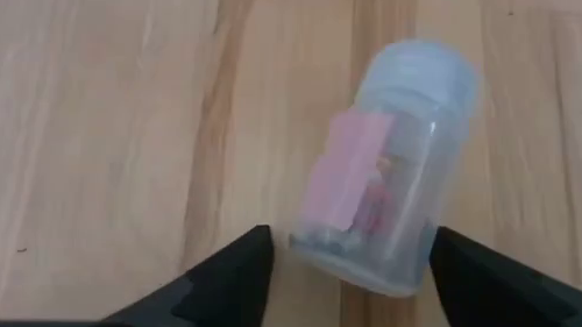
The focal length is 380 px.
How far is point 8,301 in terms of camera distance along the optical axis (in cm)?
10.7

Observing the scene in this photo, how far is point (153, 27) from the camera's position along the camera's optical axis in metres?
0.133

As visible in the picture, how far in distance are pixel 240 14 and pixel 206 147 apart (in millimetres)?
50

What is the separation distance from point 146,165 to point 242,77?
1.64 inches

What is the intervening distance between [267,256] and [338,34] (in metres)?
0.080

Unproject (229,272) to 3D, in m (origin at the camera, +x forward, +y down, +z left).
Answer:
(0.076, 0.022, 0.012)

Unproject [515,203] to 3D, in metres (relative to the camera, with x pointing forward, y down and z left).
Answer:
(0.113, 0.012, -0.070)

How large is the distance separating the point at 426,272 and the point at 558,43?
97 mm

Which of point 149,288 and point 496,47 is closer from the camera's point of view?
point 149,288

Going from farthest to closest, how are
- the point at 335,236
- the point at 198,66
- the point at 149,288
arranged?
the point at 198,66 → the point at 149,288 → the point at 335,236

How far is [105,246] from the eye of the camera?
0.364ft

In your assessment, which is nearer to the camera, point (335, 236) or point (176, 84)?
point (335, 236)

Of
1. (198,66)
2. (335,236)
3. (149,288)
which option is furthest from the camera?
(198,66)

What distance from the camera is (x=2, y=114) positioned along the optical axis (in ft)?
0.406

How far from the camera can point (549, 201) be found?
4.47 inches

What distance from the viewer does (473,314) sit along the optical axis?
78 mm

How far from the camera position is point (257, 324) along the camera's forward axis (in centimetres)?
9.1

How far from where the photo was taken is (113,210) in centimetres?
11.4

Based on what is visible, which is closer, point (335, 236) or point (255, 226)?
point (335, 236)

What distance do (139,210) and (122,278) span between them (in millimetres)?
20

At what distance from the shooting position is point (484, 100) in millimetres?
124

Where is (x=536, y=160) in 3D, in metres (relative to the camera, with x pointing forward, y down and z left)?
(0.118, -0.001, -0.080)

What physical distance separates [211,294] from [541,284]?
0.199ft
